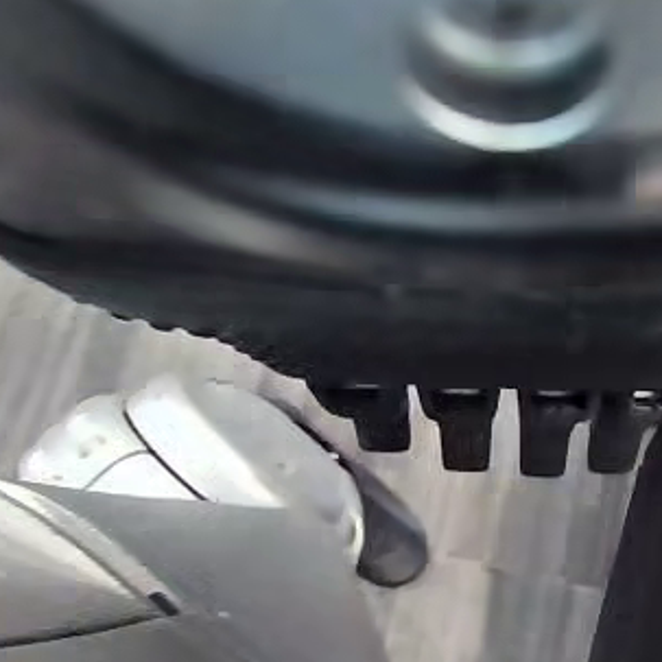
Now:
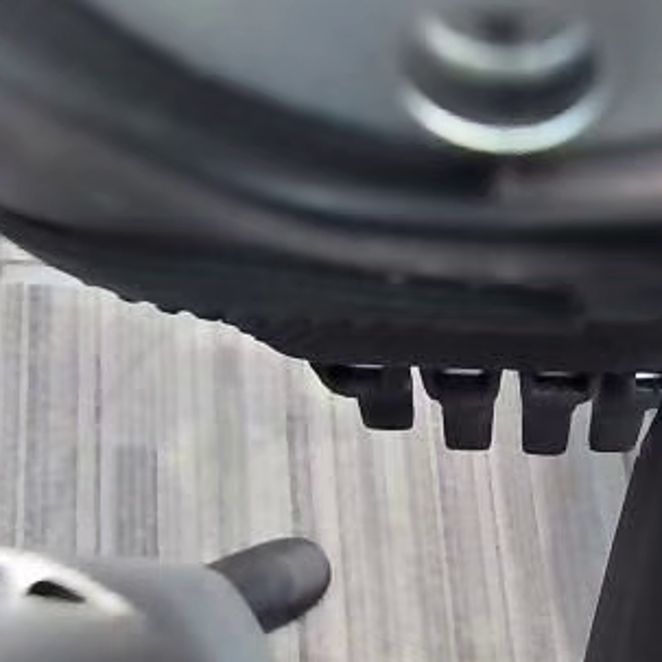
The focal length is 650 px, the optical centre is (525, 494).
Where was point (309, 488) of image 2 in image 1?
hidden
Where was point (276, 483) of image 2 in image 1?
hidden
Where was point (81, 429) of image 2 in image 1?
hidden
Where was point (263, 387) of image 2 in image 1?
hidden
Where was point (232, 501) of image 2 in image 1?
hidden
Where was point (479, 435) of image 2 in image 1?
on the gripper
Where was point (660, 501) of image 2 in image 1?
on the gripper
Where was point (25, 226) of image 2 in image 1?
on the gripper
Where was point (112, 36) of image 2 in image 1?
on the gripper
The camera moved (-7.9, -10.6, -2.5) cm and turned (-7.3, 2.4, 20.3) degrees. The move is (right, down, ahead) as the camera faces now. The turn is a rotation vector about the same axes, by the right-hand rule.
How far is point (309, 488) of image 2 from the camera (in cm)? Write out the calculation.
Match in image 1: hidden, so can't triangulate
Estimated depth ≈ 57.0 cm
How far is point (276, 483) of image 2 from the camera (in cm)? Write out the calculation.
Match in image 1: hidden, so can't triangulate
Estimated depth ≈ 56.2 cm
